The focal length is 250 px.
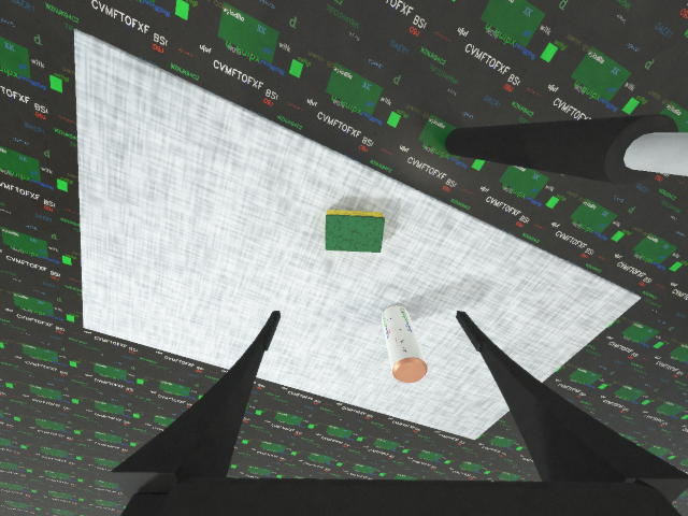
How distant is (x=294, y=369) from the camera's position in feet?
1.838

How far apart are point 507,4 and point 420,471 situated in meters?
2.671

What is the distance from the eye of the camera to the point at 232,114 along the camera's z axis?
341 mm

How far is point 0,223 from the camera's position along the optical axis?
1048mm

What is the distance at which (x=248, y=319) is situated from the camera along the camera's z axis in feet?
1.636

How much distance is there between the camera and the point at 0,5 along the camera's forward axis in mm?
746

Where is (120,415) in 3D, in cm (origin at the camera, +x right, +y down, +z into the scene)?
(-145.8, 102.9, 162.5)

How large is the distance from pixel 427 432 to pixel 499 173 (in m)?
1.683

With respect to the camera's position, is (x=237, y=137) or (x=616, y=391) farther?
(x=616, y=391)

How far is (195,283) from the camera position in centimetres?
46.1

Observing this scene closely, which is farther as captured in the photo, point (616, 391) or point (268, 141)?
point (616, 391)

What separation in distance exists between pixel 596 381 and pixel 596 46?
168.7 cm

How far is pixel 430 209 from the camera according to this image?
1.304ft

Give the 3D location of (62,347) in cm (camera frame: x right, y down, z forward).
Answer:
(-153.9, 49.2, 136.2)

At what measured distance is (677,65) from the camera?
2.628 feet

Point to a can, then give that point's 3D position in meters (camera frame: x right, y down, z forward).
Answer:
[403, 345], at (0.092, 0.136, 0.385)

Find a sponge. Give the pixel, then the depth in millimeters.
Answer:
(354,231), 380 millimeters

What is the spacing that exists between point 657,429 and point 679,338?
870 millimetres

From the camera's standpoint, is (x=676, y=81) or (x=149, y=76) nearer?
(x=149, y=76)
